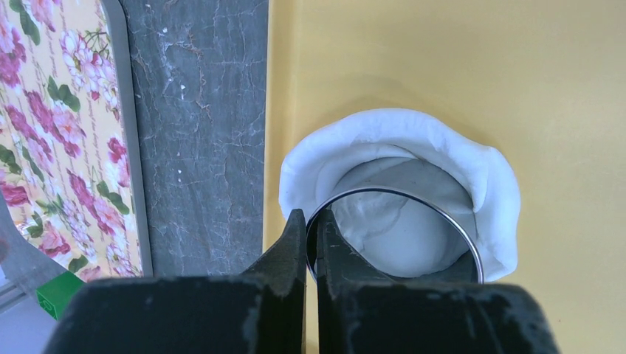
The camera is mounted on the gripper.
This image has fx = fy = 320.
Prompt: Scanning sideways across the image, starting from which edge, right or left, would the yellow board at (507, 66) turn up sooner?
[A] left
[B] right
Response: B

Prompt: Rotate the picture 90 degrees anticlockwise: which edge, top or bottom, is the flowered board at (63, 156) now closer to?
[A] bottom
[B] top
Response: A

